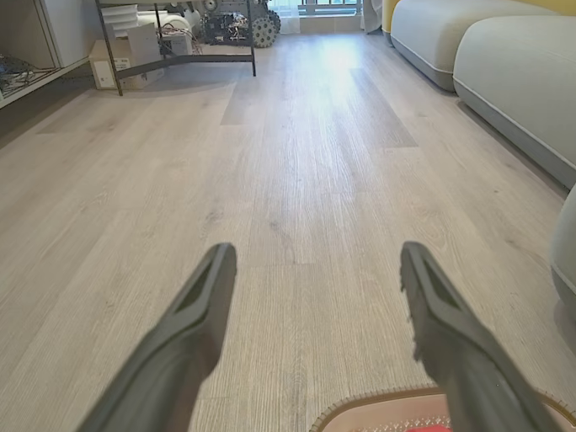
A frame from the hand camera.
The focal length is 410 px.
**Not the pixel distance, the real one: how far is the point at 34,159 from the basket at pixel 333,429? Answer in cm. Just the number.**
148.9

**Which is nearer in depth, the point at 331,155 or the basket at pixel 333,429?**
basket at pixel 333,429

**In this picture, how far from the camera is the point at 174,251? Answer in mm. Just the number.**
986

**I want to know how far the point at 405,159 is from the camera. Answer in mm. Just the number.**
1303

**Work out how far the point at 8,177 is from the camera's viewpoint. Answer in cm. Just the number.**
140.3

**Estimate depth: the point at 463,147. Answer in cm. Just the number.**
134.8

